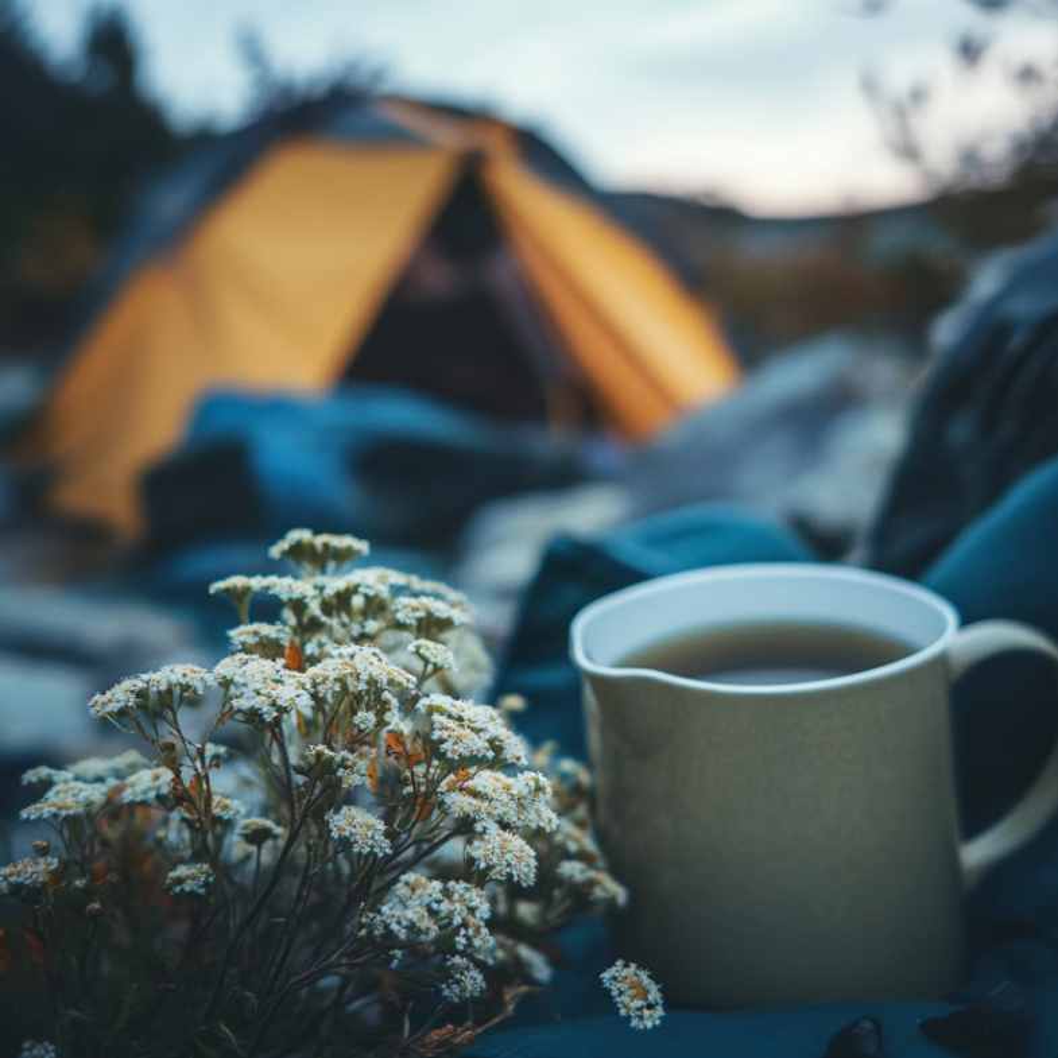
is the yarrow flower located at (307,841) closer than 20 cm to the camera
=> no
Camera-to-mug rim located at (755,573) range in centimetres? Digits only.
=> 42.4
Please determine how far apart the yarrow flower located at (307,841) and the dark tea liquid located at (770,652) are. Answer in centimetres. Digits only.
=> 12.1
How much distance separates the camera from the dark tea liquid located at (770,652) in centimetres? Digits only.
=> 42.2
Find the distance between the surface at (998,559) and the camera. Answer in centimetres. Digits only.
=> 43.3
